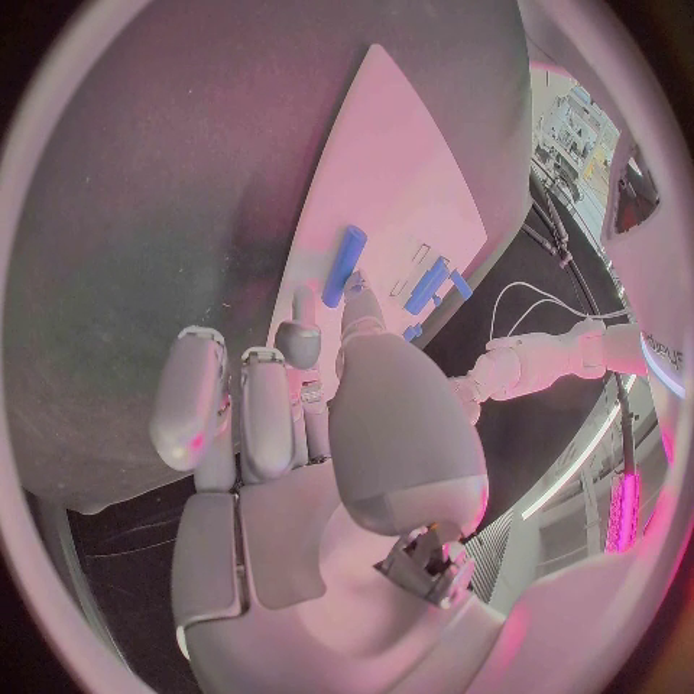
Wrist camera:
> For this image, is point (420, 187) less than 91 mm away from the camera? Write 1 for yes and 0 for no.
0
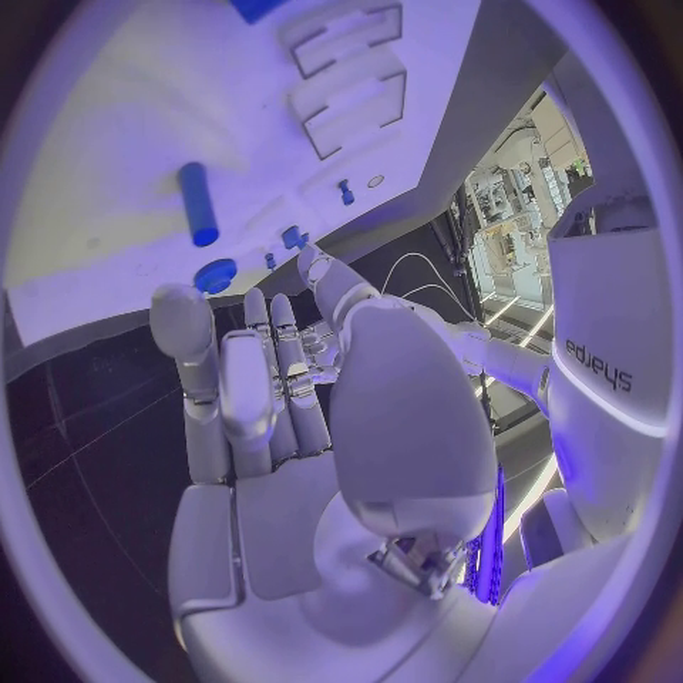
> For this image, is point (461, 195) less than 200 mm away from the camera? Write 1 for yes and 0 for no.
0
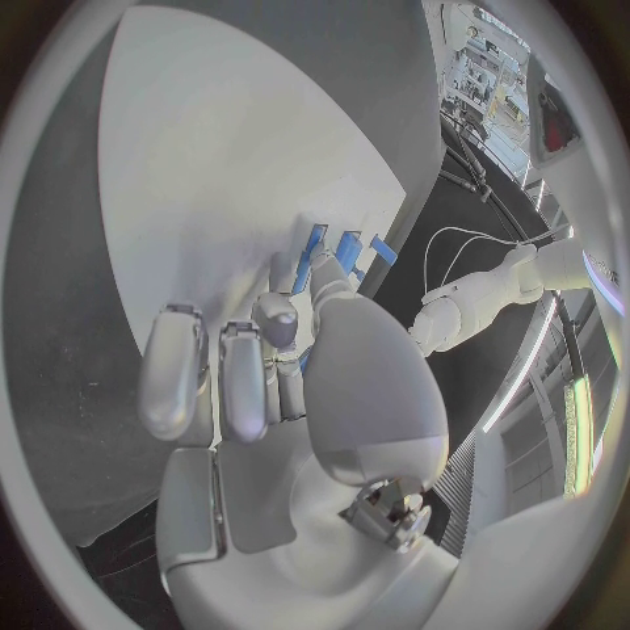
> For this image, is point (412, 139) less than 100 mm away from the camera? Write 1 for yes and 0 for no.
0
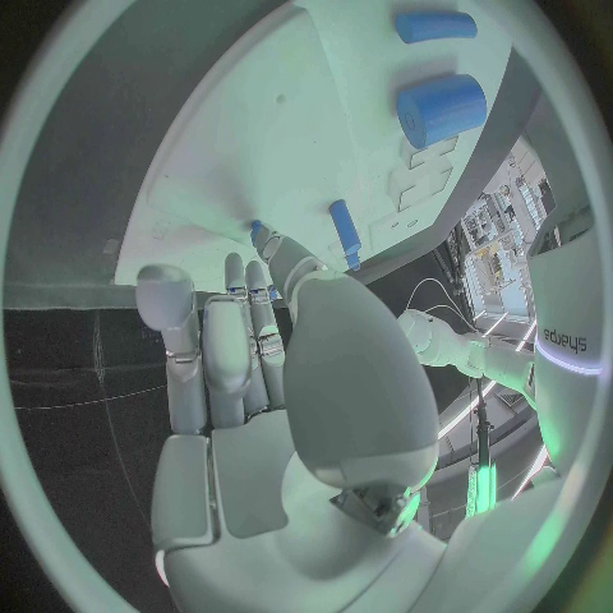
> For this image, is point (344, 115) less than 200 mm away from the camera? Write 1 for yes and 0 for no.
1
